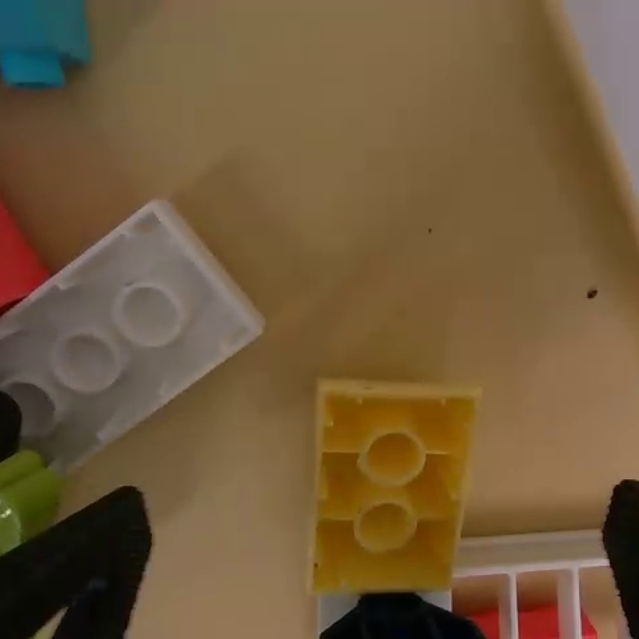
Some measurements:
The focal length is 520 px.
For the white block, what's the left/right correction for the gripper?
a. 0.051m right
b. 0.051m left
b
Tell me the distance from the viewpoint to the white block.
a. 0.059m
b. 0.308m
c. 0.103m
d. 0.178m
c
In image space from the wrist cam, does the gripper go up or down toward the white block?
a. down
b. up
b
